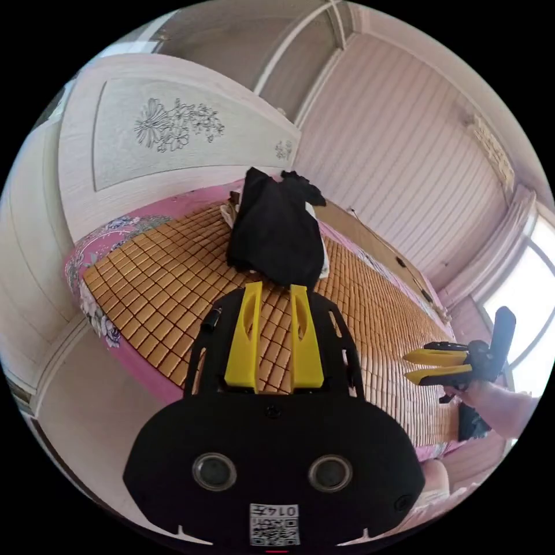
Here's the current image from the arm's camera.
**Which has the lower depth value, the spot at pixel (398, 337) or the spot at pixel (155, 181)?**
the spot at pixel (155, 181)

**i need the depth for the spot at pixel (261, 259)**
~35.1 cm

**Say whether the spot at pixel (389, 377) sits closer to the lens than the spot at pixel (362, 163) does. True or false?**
true

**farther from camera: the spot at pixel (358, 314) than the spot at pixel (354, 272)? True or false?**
false

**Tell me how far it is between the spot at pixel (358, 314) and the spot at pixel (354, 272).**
~28.5 cm

